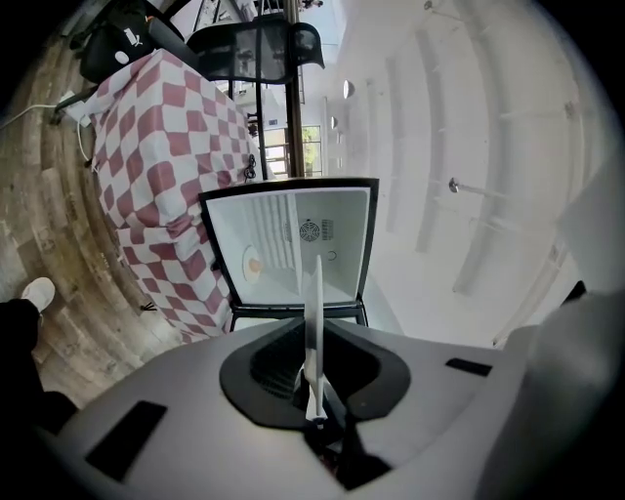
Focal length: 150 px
depth to the spot at pixel (296,146)	71 centimetres
distance camera to the spot at pixel (178,228)	27 centimetres
the spot at pixel (353,250) ↔ the spot at pixel (278,208) distance	31 centimetres
camera-nearest of the spot at pixel (303,162) and the spot at pixel (313,209)	the spot at pixel (313,209)
the spot at pixel (184,263) depth estimate	29 centimetres
